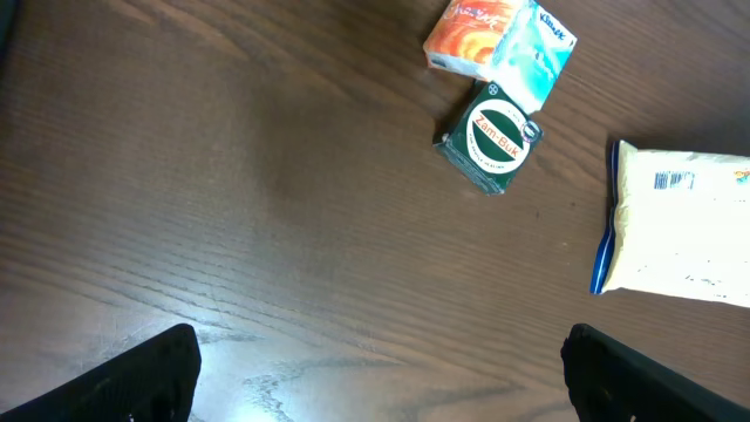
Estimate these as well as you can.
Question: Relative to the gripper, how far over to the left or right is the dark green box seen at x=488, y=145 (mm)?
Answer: Right 83 millimetres.

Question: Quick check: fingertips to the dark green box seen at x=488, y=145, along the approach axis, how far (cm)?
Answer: 20.7 centimetres.

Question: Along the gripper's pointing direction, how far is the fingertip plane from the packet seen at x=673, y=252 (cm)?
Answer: 22.7 centimetres.

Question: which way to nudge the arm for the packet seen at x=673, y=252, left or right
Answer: Right.

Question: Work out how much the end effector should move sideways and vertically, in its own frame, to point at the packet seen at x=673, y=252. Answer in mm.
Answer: Right 274 millimetres, then down 115 millimetres.

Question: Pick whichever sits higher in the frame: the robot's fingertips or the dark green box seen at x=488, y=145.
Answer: The dark green box seen at x=488, y=145.

